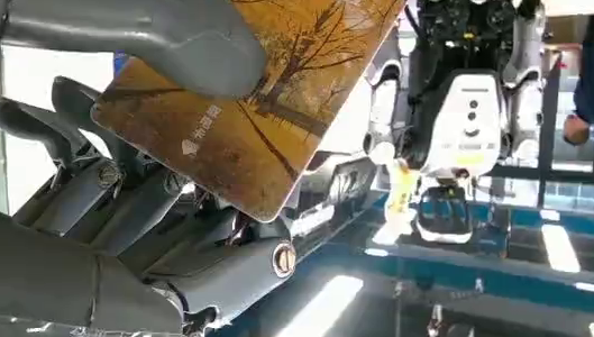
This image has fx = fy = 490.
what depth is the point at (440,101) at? ~1.81 m
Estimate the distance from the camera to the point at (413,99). ~1.89 m
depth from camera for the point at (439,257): ~4.48 m
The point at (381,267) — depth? ~4.66 m
